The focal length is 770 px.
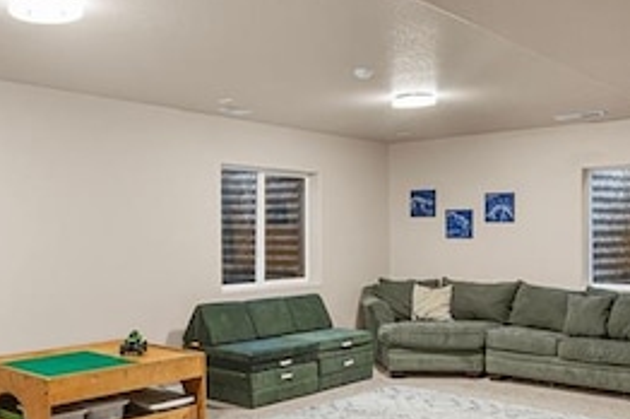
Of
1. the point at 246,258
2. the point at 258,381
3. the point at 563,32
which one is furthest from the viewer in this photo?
the point at 246,258

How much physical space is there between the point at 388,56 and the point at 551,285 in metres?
4.07

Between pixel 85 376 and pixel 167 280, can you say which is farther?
pixel 167 280

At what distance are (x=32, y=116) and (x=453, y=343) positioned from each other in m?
4.40

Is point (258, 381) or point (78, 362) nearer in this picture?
point (78, 362)

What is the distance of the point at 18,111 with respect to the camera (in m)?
5.29

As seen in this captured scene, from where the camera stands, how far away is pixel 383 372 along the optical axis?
7.85m

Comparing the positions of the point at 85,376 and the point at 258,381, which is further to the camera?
the point at 258,381

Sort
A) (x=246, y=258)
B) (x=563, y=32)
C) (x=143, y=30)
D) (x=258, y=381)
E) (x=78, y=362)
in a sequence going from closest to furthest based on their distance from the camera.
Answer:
(x=563, y=32) → (x=143, y=30) → (x=78, y=362) → (x=258, y=381) → (x=246, y=258)

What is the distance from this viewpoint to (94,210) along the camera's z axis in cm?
580

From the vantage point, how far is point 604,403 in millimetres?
6533

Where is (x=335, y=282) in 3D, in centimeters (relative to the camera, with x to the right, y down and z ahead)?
(19, 79, 822)

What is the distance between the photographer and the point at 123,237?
603cm

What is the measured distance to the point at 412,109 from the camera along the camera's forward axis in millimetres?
6667

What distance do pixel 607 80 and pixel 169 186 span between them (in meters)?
3.59

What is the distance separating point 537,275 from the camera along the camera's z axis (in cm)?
803

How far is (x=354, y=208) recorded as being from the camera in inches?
337

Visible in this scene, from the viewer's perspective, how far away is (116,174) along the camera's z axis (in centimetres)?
597

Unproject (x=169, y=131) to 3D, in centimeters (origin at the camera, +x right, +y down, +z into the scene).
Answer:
(-126, -67, 644)

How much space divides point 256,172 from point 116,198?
1.89 m

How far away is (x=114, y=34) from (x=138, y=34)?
13 cm

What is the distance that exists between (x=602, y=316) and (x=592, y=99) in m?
1.96

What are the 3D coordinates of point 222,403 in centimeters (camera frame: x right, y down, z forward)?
(-77, 159, 619)
